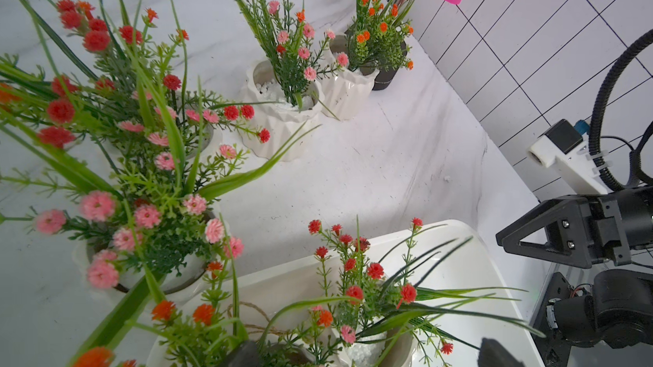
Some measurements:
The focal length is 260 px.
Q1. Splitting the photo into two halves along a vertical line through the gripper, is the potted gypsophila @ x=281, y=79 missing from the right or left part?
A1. Right.

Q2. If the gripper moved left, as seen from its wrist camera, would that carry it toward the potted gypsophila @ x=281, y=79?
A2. Yes.

